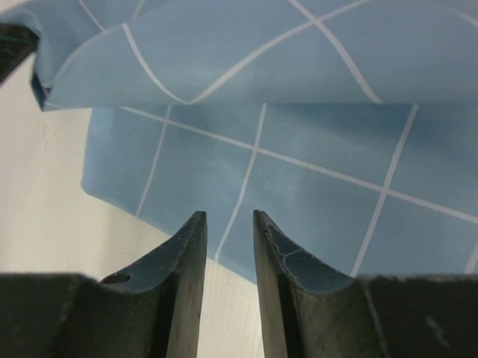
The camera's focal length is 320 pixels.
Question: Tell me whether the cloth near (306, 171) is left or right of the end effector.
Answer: right

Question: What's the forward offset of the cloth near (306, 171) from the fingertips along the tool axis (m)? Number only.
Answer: 0.046

